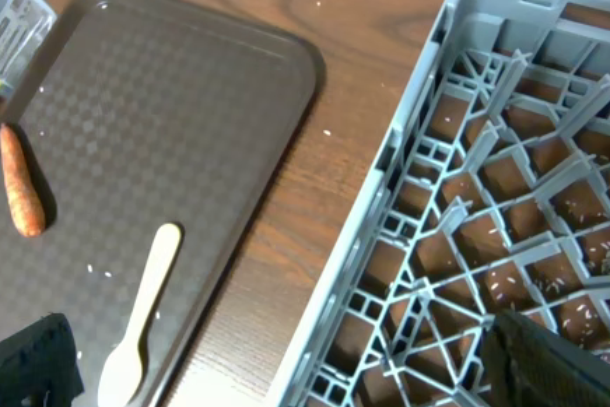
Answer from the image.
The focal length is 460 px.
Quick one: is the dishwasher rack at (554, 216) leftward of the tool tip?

No

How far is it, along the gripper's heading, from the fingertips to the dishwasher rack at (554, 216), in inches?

8.6

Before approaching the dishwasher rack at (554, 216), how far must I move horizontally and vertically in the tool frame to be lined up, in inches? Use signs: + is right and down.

8.0, 3.3

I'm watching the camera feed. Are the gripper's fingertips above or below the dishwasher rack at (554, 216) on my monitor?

Below

